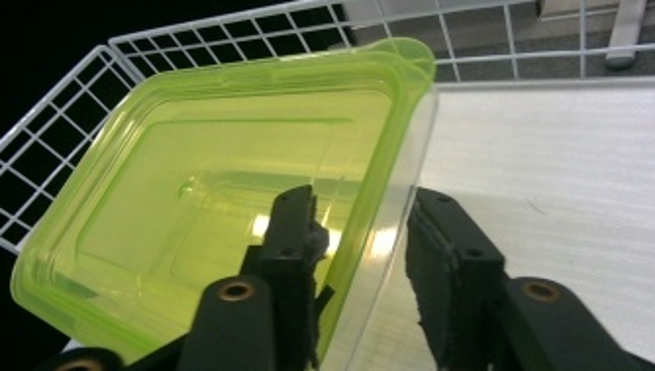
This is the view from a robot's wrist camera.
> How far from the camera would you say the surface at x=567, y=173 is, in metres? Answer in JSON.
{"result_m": 0.145}
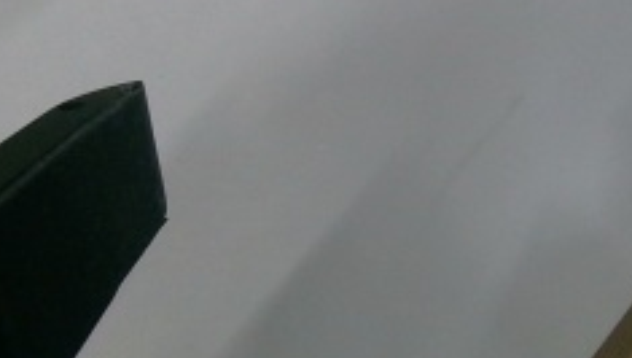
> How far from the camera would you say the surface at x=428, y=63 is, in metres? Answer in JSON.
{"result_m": 0.143}
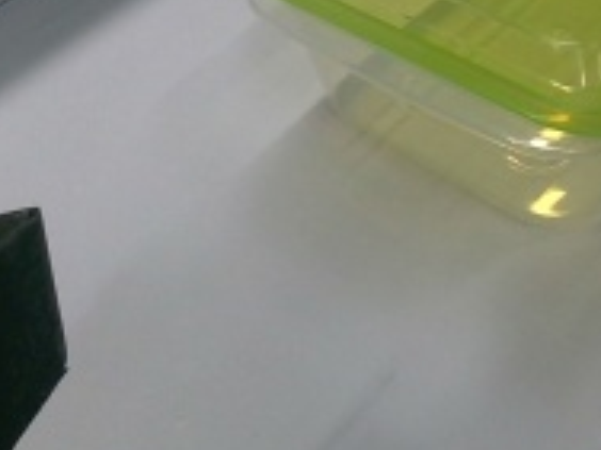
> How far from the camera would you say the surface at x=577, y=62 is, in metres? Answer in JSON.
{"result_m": 0.208}
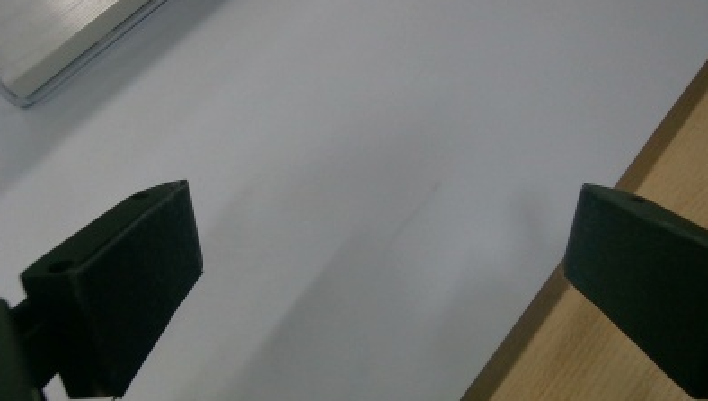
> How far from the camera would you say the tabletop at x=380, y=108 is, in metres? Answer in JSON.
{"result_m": 0.159}
